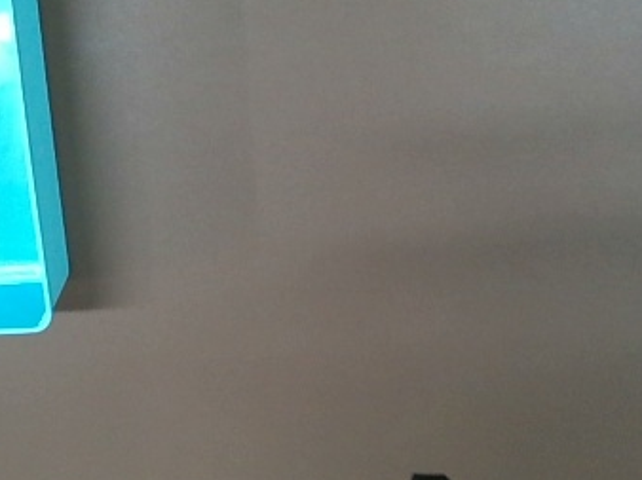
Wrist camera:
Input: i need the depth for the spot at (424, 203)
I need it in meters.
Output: About 0.633 meters.
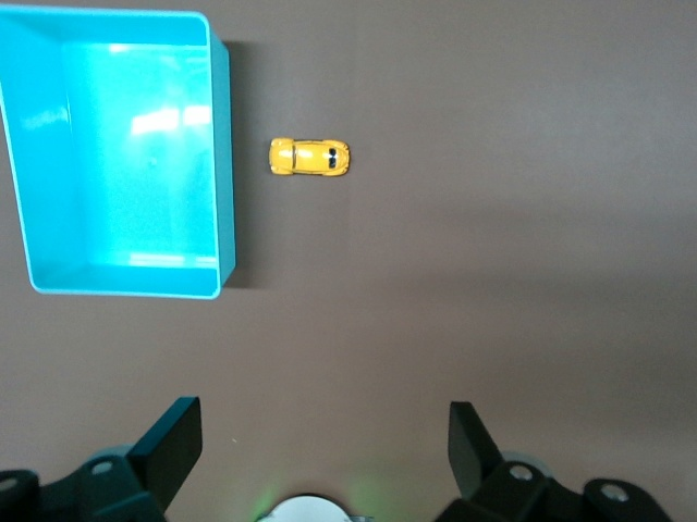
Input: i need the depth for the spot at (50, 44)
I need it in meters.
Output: About 0.529 meters.
